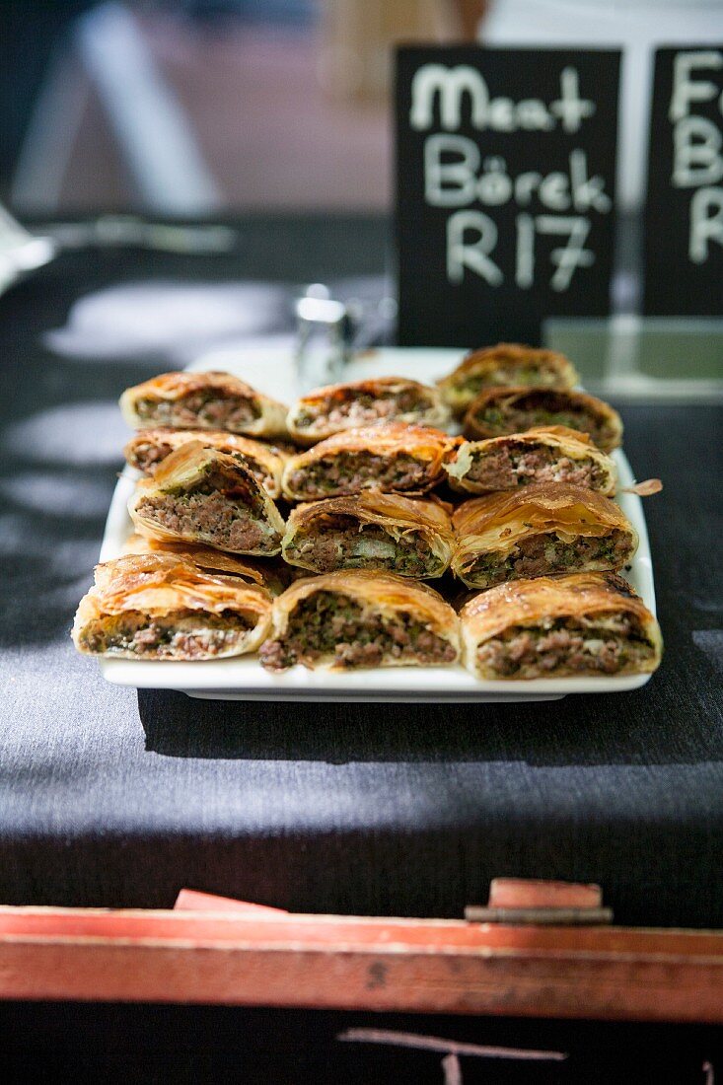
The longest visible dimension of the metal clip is 6 centimetres.
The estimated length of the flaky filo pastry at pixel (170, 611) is 8 centimetres.
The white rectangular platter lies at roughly 70 centimetres from the camera.
